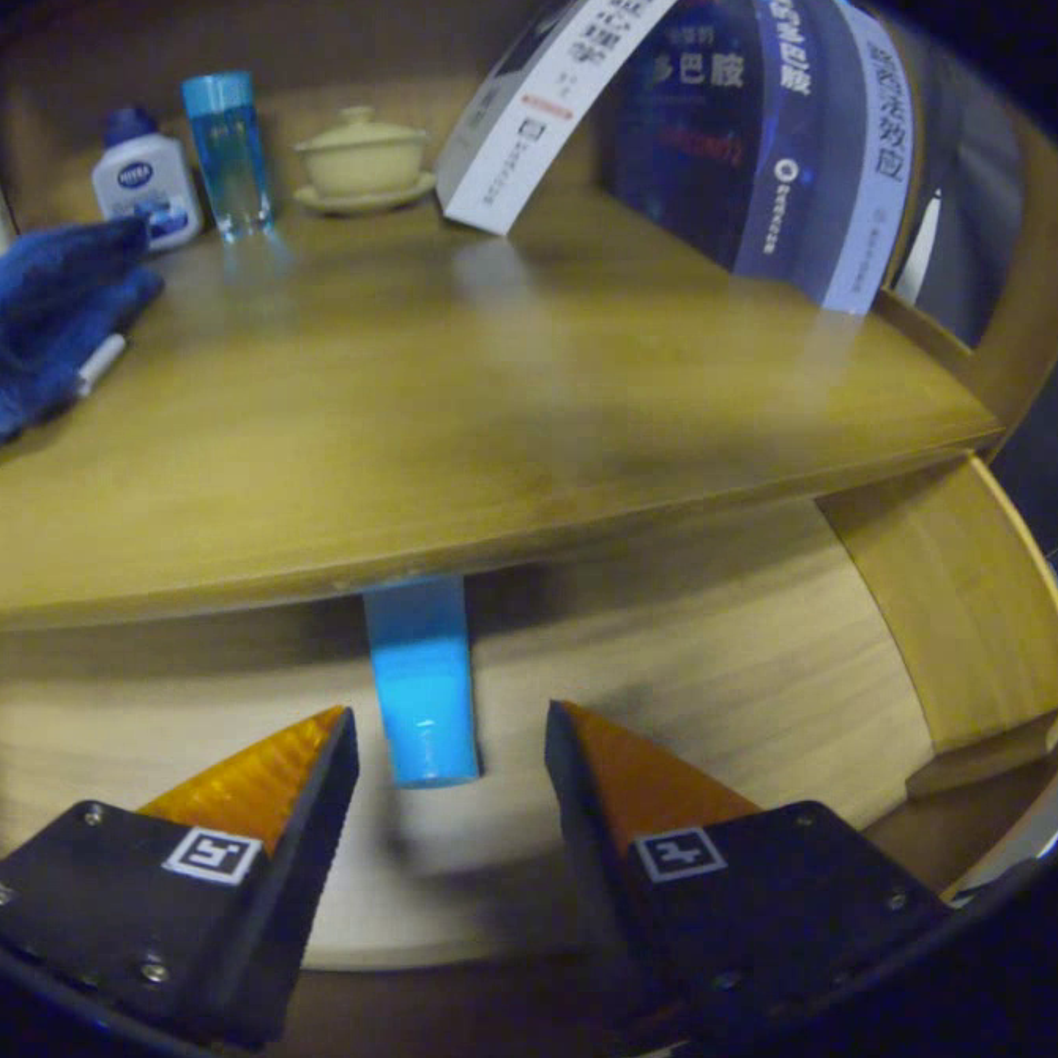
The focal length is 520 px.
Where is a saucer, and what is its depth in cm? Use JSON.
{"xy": [363, 202], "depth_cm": 23.7}
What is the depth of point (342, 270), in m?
0.195
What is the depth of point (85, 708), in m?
0.177
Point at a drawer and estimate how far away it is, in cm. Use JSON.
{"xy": [735, 674], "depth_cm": 18.8}
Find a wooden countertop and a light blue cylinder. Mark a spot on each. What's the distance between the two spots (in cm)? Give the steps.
Wooden countertop: at (420, 406), depth ~ 12.8 cm
Light blue cylinder: at (423, 681), depth ~ 17.0 cm
Gap across the image ~ 9.7 cm
Depth gap = 17.0 - 12.8 = 4.2 cm
Straight-line distance = sqrt(gap across the image**2 + depth gap**2) = sqrt(9.7**2 + 4.2**2) = 10.6 cm
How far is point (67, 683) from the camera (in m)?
0.184
